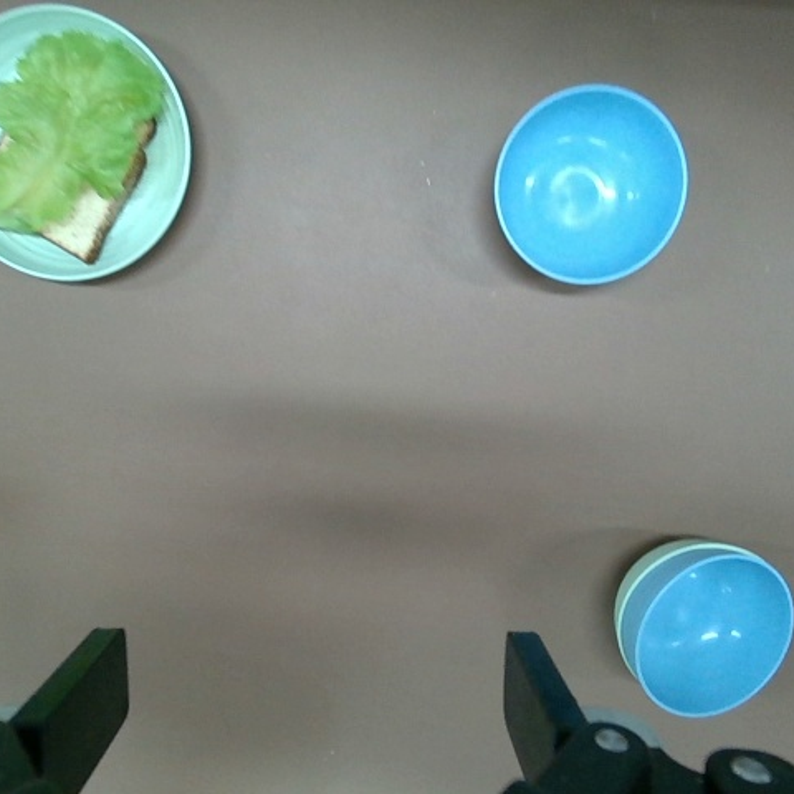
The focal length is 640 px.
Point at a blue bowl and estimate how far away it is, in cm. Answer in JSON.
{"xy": [591, 181], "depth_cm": 49.1}
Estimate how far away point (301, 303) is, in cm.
51.8
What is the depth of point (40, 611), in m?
0.570
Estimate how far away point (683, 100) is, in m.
0.486
